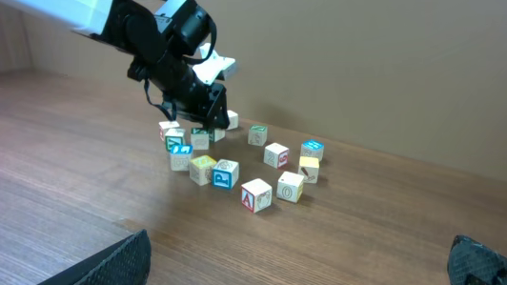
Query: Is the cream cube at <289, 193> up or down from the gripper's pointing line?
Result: down
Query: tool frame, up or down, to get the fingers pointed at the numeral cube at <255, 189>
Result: down
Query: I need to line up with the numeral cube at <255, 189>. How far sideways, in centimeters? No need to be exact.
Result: left: 6 cm
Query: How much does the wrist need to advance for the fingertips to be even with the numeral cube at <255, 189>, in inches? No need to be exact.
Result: approximately 10 in
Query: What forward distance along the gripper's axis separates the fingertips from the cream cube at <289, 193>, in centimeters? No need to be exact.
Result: approximately 28 cm
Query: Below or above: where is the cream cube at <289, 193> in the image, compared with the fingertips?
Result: above
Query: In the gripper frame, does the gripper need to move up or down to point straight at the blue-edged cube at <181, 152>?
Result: down
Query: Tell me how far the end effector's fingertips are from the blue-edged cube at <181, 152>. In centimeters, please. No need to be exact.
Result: approximately 41 cm
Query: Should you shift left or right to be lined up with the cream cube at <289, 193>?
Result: left
